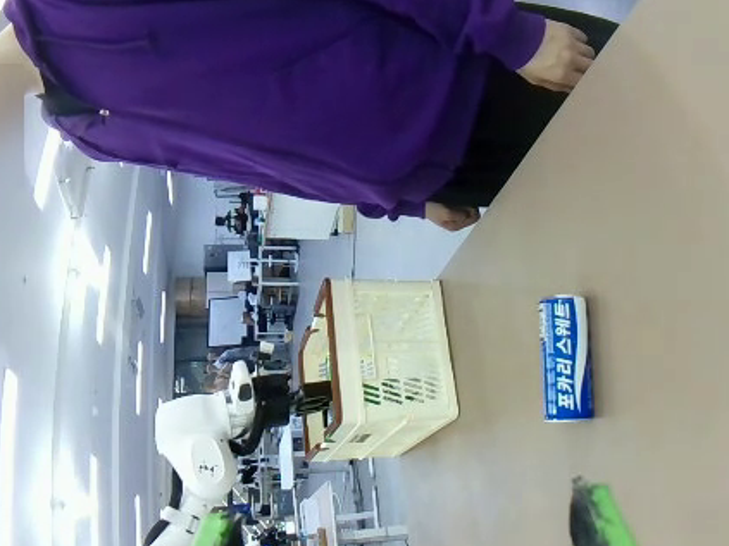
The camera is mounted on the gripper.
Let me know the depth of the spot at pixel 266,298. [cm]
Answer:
Estimated at 499.1 cm.
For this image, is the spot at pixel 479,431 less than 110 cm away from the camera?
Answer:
yes
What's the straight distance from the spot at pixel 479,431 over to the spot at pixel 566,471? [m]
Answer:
Roughly 0.220 m in a straight line.
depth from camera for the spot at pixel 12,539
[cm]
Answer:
Somewhere near 271.6 cm.
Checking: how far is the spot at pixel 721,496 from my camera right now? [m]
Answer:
Somewhere near 0.390 m.
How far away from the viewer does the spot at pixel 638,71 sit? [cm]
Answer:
I'd say 51.4 cm.
